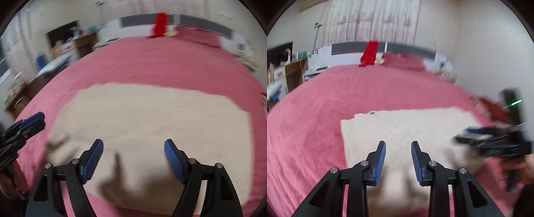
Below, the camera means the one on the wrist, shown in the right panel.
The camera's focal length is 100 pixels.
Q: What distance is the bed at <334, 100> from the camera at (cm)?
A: 36.5 cm.
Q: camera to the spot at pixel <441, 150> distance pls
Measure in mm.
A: 215 mm.
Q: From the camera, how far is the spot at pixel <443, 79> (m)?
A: 1.054 m.
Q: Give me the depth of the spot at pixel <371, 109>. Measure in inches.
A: 13.5 in.
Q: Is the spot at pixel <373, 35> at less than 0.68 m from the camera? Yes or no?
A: No.
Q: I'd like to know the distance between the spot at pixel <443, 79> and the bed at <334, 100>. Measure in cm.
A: 111.0 cm.
